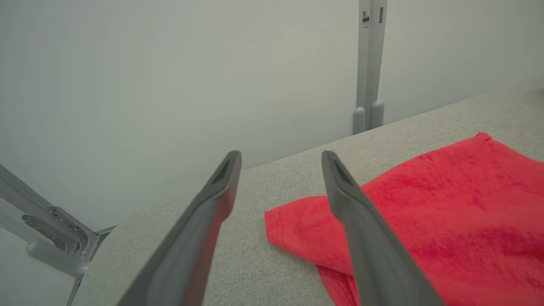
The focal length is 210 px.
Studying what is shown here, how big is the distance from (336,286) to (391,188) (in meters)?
0.112

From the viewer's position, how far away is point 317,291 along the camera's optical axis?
7.16 inches

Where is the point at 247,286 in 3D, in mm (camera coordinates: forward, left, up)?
(199, 23, -136)

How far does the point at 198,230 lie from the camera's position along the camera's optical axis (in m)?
0.065

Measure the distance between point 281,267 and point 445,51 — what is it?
29.55 inches

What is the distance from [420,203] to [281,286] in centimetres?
15.6

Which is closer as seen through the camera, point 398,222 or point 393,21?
point 398,222

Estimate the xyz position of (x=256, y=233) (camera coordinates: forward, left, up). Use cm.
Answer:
(24.2, 1.7, -10.3)

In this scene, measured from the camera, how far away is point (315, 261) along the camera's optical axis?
7.16 inches

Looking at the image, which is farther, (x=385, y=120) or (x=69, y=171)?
(x=385, y=120)

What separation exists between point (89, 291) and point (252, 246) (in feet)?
0.733

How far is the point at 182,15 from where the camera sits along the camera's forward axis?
411 millimetres

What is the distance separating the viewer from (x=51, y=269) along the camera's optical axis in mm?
499

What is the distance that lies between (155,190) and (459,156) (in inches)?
28.30

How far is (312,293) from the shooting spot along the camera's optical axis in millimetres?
182

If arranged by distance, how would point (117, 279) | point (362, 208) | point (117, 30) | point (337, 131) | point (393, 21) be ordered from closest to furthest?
point (362, 208), point (117, 279), point (117, 30), point (393, 21), point (337, 131)

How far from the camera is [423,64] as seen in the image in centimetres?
59.9

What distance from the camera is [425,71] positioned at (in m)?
0.615

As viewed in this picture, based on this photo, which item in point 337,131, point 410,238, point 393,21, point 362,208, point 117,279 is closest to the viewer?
point 362,208

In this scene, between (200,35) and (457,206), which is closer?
(457,206)

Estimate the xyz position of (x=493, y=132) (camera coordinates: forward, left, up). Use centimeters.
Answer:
(28.4, -32.3, 2.0)

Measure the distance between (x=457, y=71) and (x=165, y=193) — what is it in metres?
1.017

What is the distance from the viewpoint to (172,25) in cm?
41.8
